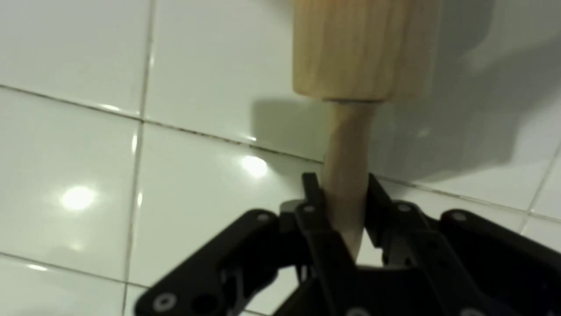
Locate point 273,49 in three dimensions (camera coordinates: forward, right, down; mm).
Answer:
(164, -4, -56)

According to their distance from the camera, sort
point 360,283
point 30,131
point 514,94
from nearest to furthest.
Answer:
point 360,283 → point 514,94 → point 30,131

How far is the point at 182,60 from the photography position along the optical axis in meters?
0.168

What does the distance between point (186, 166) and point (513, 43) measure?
0.593 feet

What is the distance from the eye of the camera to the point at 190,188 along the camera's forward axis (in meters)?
0.189

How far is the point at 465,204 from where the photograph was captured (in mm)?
182

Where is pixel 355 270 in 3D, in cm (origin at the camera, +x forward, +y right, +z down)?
(8.6, 2.0, 3.0)

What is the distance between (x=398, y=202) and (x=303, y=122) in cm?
6.6

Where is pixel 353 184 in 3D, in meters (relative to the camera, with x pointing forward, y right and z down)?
(0.141, 0.031, 0.011)

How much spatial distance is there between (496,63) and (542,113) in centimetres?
3.7

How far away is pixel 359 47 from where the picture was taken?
0.359 feet

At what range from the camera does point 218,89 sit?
172mm

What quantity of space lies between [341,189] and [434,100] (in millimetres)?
73

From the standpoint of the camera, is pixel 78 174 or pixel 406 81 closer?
pixel 406 81

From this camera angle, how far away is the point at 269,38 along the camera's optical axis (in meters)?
0.163

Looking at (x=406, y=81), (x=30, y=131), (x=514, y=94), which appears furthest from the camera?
(x=30, y=131)

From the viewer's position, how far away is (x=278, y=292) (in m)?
0.207

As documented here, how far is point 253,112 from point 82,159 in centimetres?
10.5

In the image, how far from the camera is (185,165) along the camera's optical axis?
7.29 inches

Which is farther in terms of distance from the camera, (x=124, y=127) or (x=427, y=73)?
(x=124, y=127)

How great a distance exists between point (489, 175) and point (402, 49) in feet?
0.359

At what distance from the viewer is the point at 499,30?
15.6cm

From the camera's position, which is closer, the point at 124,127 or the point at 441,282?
the point at 441,282
